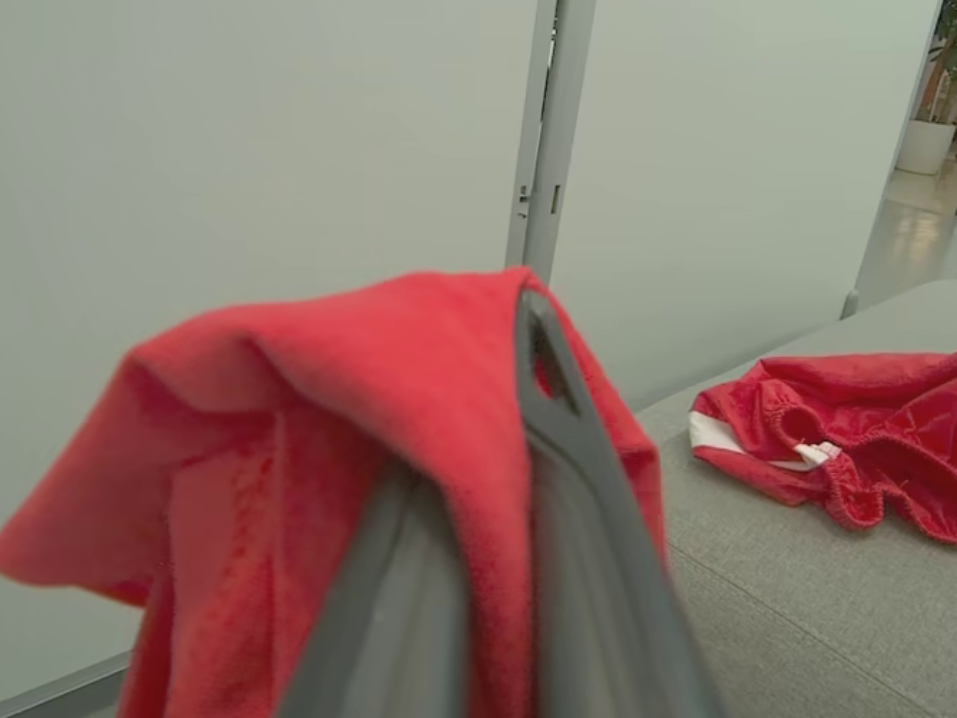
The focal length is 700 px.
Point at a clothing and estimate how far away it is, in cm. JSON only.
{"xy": [919, 434], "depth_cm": 51.2}
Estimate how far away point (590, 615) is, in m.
0.062
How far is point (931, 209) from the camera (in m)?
4.351
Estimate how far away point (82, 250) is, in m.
0.509
